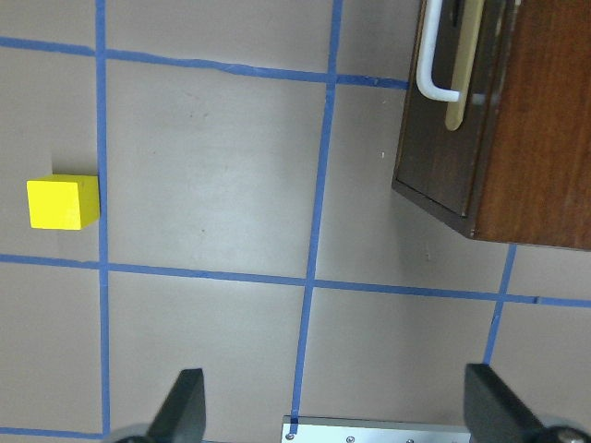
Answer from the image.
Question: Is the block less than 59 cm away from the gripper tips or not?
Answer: Yes

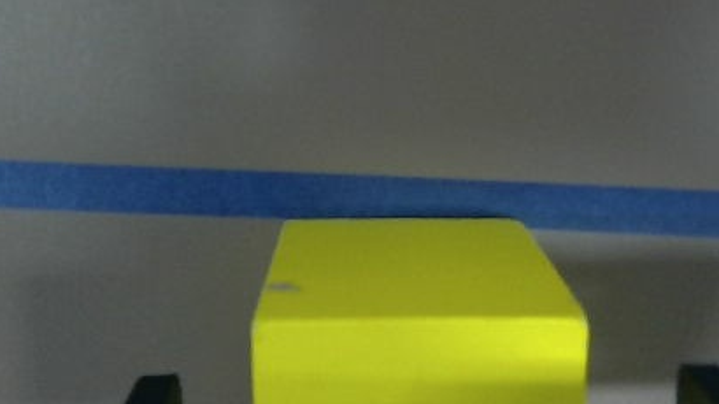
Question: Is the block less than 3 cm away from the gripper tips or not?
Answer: No

